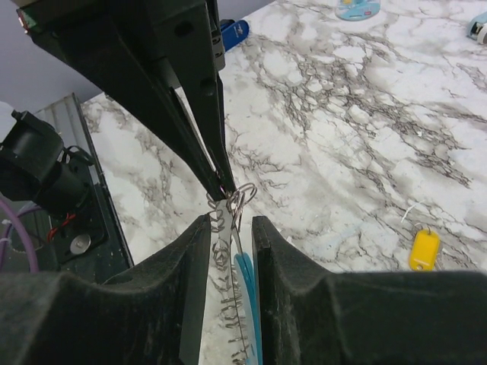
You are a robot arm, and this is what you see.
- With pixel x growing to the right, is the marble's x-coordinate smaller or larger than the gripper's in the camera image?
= larger
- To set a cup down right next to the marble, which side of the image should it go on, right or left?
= right
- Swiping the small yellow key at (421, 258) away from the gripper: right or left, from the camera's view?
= right
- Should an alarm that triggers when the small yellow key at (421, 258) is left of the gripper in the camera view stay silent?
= yes
